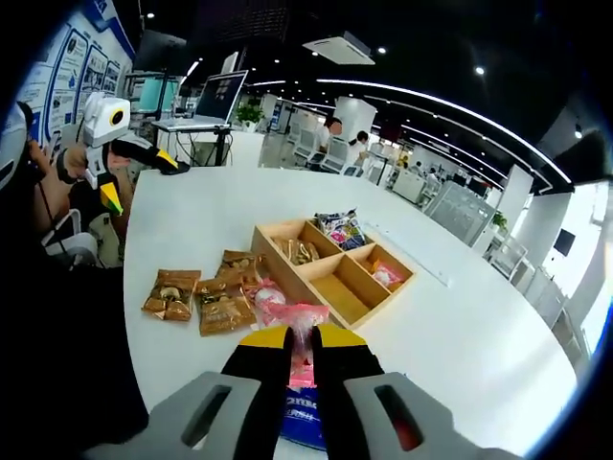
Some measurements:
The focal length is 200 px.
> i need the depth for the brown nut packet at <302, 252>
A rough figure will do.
About 32 centimeters
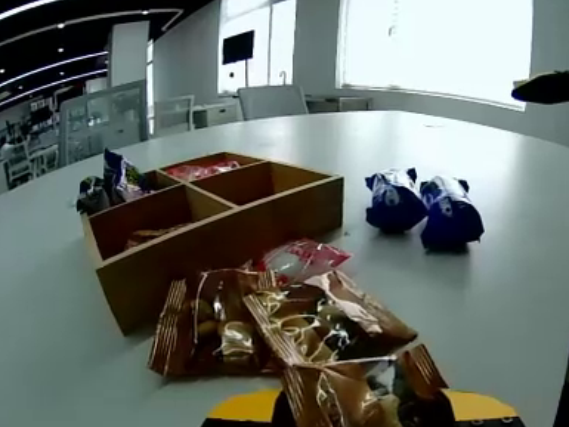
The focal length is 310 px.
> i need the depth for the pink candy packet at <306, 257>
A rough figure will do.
About 19 centimeters
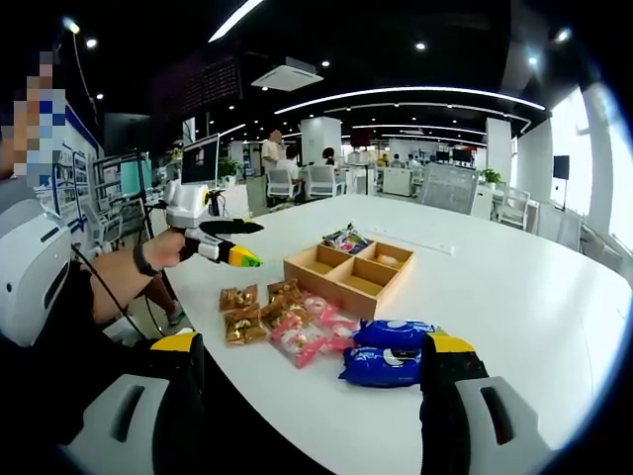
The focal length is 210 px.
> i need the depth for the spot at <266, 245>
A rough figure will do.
About 59 centimeters
